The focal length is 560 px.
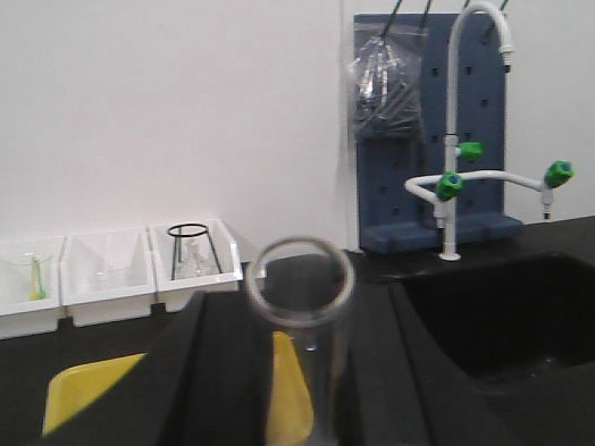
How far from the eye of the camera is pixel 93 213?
1.148 metres

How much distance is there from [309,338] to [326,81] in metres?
1.198

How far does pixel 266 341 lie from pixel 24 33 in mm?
1119

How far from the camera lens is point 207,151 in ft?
3.909

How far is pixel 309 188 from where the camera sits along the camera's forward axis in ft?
4.237

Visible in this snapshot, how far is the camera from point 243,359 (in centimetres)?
9.6

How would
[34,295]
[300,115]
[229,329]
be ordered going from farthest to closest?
[300,115], [34,295], [229,329]

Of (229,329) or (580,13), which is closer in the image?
(229,329)

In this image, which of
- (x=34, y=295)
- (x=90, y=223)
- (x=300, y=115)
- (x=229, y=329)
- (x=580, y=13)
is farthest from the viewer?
(x=580, y=13)

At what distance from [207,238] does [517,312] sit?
70.4 centimetres

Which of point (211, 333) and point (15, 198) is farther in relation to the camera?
point (15, 198)

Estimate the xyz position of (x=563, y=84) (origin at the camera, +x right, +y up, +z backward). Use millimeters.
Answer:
(685, 357, -1433)

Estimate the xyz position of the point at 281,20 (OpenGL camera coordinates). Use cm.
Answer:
(-3.5, 43.2, -117.2)

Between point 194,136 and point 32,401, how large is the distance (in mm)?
597

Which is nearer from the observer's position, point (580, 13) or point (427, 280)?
point (427, 280)

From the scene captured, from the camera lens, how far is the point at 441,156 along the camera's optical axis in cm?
135.2

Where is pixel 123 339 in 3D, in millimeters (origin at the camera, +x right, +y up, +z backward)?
(-289, -193, -942)

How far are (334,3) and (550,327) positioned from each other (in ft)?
2.862

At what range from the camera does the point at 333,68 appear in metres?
1.236

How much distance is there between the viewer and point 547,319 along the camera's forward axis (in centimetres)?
129.8

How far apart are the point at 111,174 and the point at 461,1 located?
0.879m

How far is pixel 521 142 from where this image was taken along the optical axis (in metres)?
1.436

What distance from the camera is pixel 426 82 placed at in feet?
4.161
